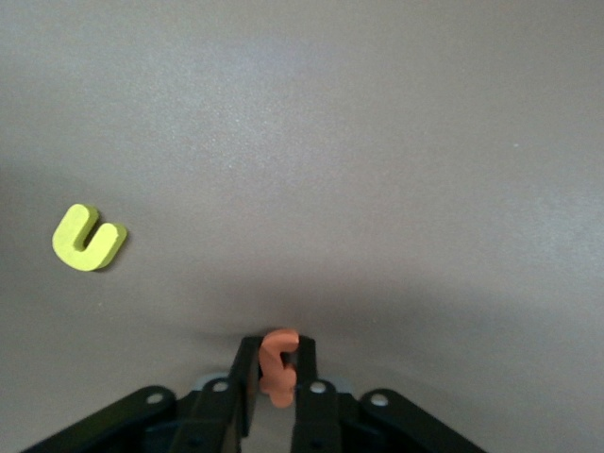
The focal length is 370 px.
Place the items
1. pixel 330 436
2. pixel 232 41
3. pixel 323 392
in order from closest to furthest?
pixel 330 436, pixel 323 392, pixel 232 41

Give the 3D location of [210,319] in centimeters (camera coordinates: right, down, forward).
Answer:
(-4.1, 4.0, 15.9)

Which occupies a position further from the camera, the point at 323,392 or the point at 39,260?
the point at 39,260

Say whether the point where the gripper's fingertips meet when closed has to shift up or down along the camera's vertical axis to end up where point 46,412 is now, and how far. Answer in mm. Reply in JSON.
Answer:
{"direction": "down", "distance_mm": 22}

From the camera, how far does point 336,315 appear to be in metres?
0.158

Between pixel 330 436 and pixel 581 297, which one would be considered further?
pixel 581 297

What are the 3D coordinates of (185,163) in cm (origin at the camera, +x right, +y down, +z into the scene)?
(-5.1, -2.8, 15.7)

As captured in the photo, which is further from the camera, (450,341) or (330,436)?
(450,341)

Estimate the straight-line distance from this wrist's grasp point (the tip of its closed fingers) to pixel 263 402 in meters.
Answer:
0.019

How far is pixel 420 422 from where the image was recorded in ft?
0.328

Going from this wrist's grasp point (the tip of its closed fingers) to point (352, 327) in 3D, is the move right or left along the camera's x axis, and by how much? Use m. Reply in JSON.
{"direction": "right", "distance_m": 0.032}

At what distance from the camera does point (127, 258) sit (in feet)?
0.518

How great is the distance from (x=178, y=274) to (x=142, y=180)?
0.142 ft

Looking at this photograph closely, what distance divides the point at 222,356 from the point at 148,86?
121 millimetres

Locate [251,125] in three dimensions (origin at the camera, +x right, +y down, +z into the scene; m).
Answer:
(-0.023, -0.044, 0.156)

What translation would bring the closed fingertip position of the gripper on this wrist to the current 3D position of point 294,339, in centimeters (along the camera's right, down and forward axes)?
(0.7, -1.4, -1.4)

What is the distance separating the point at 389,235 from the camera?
15.7 cm

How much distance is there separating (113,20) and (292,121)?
0.088m

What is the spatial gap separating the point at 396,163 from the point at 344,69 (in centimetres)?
4.6

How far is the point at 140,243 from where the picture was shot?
0.158 meters

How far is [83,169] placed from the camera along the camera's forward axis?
15.7 centimetres

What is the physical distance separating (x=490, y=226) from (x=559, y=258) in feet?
0.110

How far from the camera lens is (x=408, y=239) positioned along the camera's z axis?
158 millimetres

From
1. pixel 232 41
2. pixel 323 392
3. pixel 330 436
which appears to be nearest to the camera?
pixel 330 436

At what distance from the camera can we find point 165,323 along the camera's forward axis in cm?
15.9

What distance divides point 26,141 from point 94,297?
0.074 m

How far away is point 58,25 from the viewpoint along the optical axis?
0.509 ft
